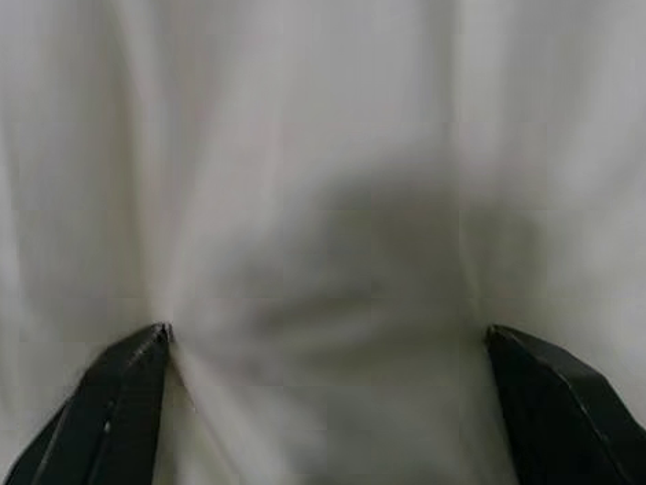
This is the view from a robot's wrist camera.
* **range to the spot at (x=37, y=294) (centimeters):** 8.9
* **dist the spot at (x=391, y=257) to the spot at (x=220, y=313) (centimeters):** 3.2
* **camera range to the spot at (x=220, y=313) (centimeters):** 10.0
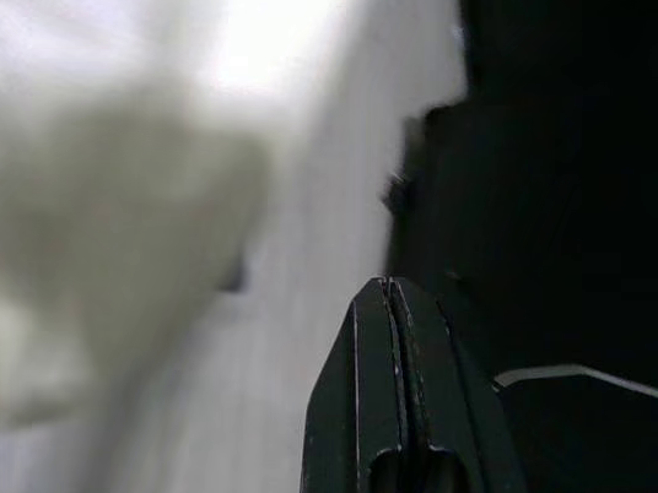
* **range to the spot at (x=370, y=472) (centimeters):** 6.8
* **dist the spot at (x=415, y=334) to the spot at (x=372, y=156) (centimeters):** 75.1
* **camera range to the spot at (x=354, y=374) (centimeters):** 7.9
